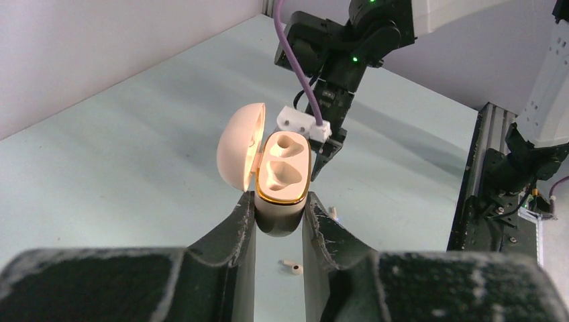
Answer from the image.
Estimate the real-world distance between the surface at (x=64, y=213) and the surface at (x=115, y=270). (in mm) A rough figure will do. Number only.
483
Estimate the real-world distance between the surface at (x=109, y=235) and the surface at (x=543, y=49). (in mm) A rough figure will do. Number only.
961
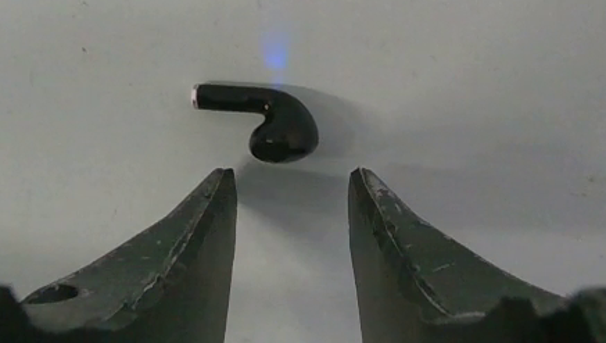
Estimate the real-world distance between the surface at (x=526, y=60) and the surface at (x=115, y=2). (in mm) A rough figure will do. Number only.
101
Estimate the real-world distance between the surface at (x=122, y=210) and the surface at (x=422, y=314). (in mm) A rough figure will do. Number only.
107
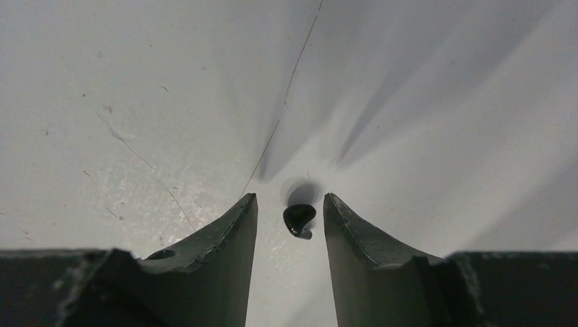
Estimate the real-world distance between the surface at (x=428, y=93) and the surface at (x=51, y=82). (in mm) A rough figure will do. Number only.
165
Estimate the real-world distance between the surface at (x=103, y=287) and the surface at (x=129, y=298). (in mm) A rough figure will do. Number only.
5
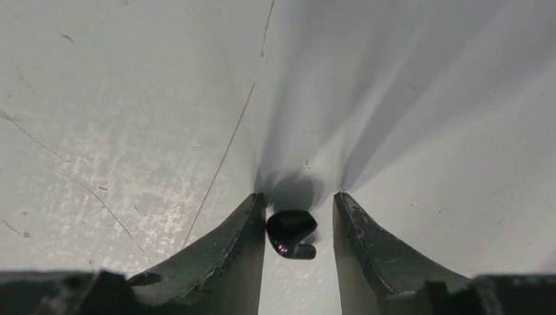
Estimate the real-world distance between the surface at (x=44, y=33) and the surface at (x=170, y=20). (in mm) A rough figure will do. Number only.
33
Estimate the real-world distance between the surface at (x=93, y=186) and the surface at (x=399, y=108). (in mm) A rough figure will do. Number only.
107
